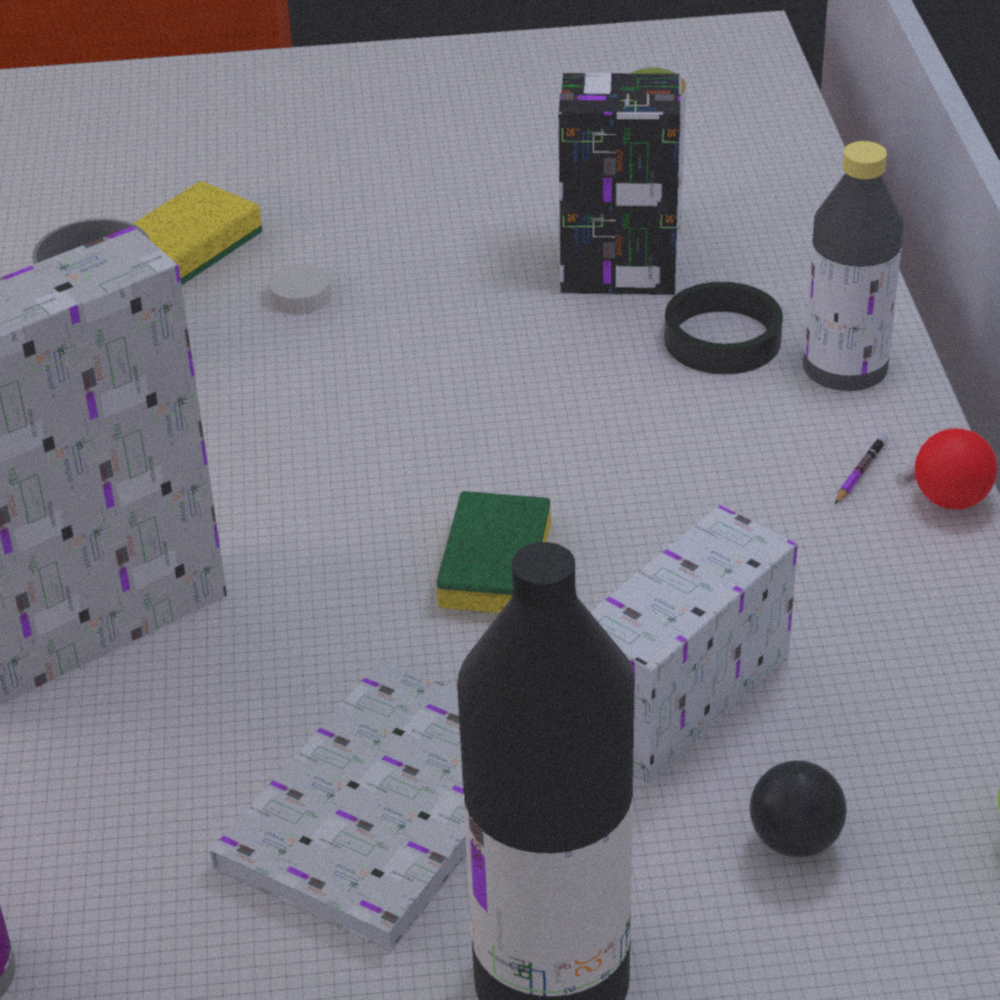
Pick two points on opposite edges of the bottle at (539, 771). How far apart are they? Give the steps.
Actual size ≈ 8.5 cm
Opposite edges: (462, 771), (632, 771)
Size in the image = 632 - 462 = 170 px
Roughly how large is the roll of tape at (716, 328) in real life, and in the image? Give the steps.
Actual size ≈ 8.9 cm
Opposite edges: (664, 328), (781, 328)
Size in the image = 781 - 664 = 117 px
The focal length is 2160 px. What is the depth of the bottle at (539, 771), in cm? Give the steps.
Depth = focal length × actual size / size in the image = 2160 × 8.5 / 170 = 108.0 cm
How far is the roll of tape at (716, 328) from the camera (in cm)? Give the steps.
Depth = focal length × actual size / size in the image = 2160 × 8.9 / 117 = 164.3 cm
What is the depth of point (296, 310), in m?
1.72
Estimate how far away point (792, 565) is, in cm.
135.2
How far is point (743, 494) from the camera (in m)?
1.53
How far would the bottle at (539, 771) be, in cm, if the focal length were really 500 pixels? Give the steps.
Depth = focal length × actual size / size in the image = 500 × 8.5 / 170 = 25.0 cm
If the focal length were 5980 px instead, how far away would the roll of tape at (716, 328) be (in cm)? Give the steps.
Depth = focal length × actual size / size in the image = 5980 × 8.9 / 117 = 454.9 cm
